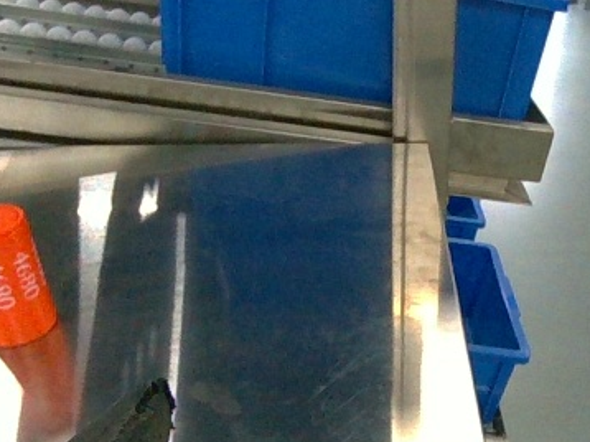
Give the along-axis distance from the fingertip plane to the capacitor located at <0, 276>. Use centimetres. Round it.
26 cm.
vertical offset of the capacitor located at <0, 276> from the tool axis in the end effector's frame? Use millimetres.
Down by 145 mm.
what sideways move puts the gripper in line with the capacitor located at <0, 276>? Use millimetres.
Left by 243 mm.
